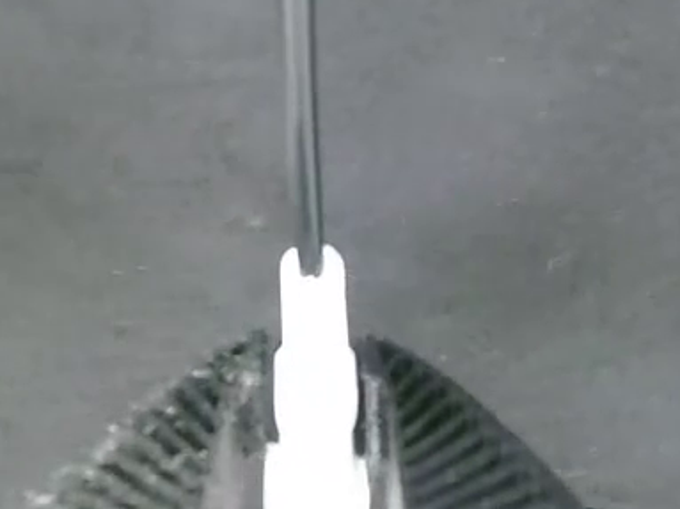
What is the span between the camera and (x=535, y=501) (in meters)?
0.091

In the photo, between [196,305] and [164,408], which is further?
[196,305]

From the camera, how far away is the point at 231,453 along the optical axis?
10.3 cm

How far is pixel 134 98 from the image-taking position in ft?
0.540

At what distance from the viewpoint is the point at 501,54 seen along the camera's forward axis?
156 millimetres

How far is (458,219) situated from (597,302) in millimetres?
38

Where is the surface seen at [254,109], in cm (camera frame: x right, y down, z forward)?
(-1.7, -3.0, 16.4)

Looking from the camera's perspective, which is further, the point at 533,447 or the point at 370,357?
the point at 533,447

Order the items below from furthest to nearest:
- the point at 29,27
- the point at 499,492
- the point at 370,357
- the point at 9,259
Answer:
the point at 9,259
the point at 29,27
the point at 370,357
the point at 499,492

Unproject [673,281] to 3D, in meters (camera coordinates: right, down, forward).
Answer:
(0.074, 0.006, 0.178)

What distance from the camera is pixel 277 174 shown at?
171 mm

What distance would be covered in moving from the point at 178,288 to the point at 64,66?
2.15 inches

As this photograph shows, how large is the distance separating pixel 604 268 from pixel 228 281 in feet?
0.277

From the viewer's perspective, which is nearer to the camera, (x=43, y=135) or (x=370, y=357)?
(x=370, y=357)

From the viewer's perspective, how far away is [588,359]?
190 millimetres

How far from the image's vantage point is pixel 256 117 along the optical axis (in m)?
0.165

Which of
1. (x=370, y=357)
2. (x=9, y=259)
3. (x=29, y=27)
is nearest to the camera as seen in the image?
(x=370, y=357)

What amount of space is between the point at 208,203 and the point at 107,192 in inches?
0.87

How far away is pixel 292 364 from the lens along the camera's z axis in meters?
0.122

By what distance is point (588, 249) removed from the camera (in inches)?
6.91

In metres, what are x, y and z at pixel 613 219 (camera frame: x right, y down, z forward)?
(0.058, -0.008, 0.172)

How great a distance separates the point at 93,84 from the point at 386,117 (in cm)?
6.0

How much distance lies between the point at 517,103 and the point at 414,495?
0.092m
